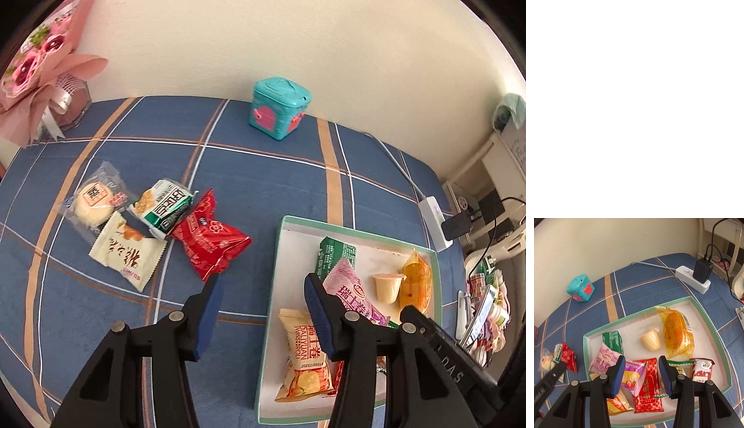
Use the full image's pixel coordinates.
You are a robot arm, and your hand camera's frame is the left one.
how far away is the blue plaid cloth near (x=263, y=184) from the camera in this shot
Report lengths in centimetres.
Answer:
26.8
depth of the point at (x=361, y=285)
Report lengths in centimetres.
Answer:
17.5
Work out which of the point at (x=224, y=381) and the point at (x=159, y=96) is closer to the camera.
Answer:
point at (x=224, y=381)
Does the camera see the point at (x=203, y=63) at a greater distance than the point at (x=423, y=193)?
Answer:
nope
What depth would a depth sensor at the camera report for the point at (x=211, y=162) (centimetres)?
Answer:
26.8
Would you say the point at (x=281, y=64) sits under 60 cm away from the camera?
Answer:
yep
